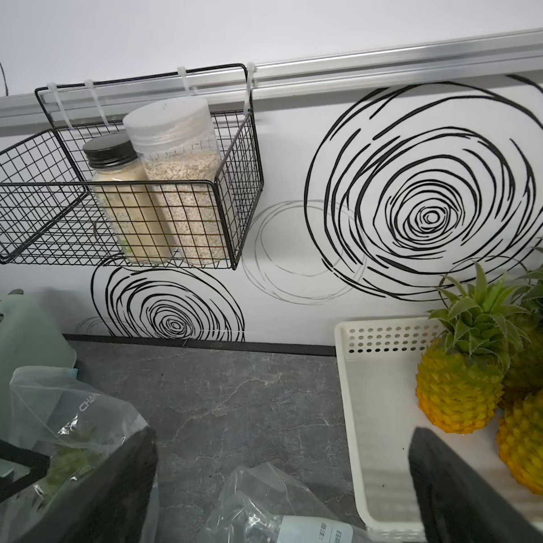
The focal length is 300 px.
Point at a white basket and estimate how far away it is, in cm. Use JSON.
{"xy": [387, 378], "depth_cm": 49.3}
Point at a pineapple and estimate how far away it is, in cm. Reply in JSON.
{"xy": [465, 359], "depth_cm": 36.2}
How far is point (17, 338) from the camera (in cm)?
46.1
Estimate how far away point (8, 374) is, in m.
0.438
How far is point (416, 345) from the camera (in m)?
0.507
